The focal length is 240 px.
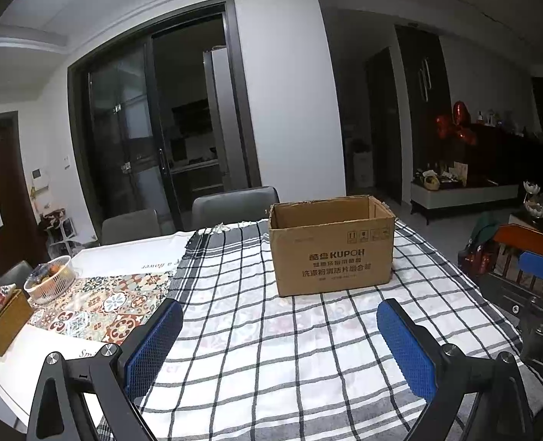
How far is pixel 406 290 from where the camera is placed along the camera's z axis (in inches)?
15.87

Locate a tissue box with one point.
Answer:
(1, 317)

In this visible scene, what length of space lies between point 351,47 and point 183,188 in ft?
11.297

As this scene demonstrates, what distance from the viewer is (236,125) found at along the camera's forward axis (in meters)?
1.567

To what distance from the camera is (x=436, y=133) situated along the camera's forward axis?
2108 mm

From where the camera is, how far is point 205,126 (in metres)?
3.521

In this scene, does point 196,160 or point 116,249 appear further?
point 196,160

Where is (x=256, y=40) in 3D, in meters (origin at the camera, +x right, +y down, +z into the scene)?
(-0.116, -1.231, 1.257)

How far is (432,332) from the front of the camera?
0.292 meters

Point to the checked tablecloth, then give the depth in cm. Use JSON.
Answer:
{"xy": [282, 356], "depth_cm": 32.4}

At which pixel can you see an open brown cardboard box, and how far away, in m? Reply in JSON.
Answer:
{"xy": [332, 247], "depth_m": 0.409}

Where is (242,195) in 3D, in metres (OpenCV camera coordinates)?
(-0.117, -0.100, 0.955)

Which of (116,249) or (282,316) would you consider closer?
(282,316)

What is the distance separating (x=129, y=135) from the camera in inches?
61.39

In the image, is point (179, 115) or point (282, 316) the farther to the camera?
point (179, 115)

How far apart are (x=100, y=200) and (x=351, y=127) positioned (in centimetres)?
364.2

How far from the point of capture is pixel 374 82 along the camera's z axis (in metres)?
2.737

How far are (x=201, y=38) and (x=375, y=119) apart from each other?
9.248 ft

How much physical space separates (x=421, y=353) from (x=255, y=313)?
15.75 inches

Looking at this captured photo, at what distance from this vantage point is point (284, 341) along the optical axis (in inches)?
13.93
